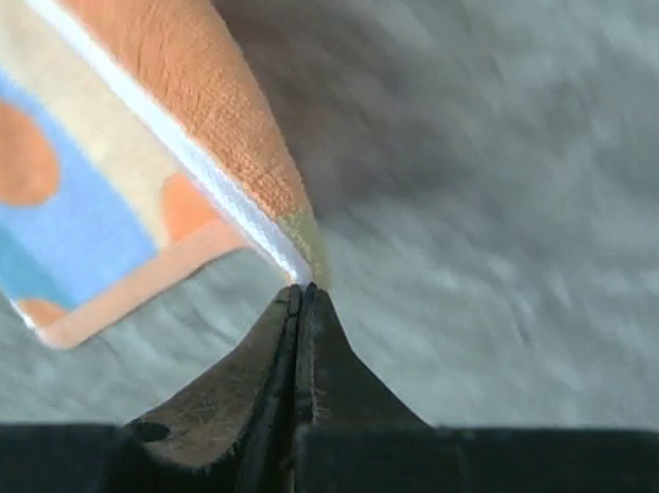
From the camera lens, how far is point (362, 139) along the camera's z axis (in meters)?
0.231

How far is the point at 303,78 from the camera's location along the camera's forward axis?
0.752 feet

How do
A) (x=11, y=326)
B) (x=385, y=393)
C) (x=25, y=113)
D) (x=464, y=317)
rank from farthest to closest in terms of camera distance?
(x=11, y=326)
(x=25, y=113)
(x=464, y=317)
(x=385, y=393)

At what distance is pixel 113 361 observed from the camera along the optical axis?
0.321 meters

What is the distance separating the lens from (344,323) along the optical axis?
0.265 m

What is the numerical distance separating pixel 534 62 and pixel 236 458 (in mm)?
171

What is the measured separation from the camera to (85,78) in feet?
0.819

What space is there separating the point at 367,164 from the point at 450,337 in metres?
0.070

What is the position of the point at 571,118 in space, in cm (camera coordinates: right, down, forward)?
(7.2, -3.8, 20.5)

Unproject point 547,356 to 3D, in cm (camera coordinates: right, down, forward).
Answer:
(7.5, 3.8, 24.1)

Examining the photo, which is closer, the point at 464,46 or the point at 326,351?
the point at 326,351

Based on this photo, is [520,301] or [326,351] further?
[520,301]

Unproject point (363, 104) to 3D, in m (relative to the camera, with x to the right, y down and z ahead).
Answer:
(0.011, -0.046, 0.225)

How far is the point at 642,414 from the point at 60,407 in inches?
10.54

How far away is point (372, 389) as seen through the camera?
0.091m

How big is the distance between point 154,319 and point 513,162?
0.168 metres

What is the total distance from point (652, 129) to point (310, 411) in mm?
158

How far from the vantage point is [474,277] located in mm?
238

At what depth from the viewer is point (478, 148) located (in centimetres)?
21.8

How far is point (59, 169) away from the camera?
27.3 cm

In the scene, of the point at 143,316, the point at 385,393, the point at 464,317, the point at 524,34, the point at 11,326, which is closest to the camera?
the point at 385,393

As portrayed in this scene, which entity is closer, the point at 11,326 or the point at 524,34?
the point at 524,34

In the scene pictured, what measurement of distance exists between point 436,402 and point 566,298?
0.221ft
